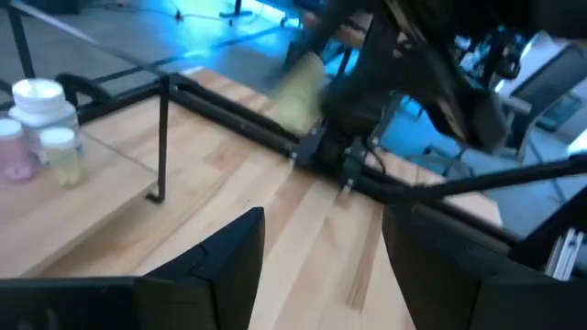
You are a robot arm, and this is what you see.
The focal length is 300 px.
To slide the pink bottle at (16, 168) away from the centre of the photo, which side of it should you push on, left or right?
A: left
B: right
B
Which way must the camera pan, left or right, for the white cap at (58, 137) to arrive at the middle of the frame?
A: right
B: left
B
